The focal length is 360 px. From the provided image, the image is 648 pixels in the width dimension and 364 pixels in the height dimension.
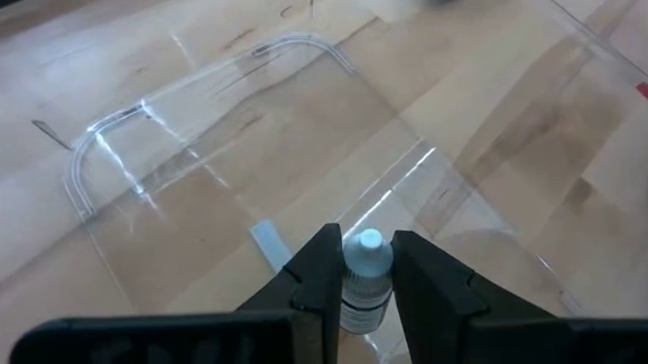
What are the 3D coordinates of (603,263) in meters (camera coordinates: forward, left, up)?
(0.162, -0.129, -0.038)

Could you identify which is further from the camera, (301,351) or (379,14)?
(379,14)

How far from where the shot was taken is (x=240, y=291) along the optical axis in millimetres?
143

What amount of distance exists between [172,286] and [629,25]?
1.039 feet

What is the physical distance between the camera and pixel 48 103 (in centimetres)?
17.0

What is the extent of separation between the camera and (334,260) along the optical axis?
8.2 cm

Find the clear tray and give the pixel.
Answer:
(132, 164)

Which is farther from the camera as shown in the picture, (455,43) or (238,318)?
(455,43)

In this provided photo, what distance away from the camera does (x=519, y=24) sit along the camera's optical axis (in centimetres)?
22.4

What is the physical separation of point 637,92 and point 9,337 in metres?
0.33

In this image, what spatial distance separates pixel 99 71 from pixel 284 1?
106 mm

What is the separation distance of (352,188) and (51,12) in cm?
18.1

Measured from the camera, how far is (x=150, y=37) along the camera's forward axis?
0.626ft

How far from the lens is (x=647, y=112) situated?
0.668 feet

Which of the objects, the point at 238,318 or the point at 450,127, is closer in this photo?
the point at 238,318

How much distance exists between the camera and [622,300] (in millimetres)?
155

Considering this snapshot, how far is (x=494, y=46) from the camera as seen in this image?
8.43 inches

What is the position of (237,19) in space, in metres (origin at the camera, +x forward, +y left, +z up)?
(0.202, 0.048, 0.090)
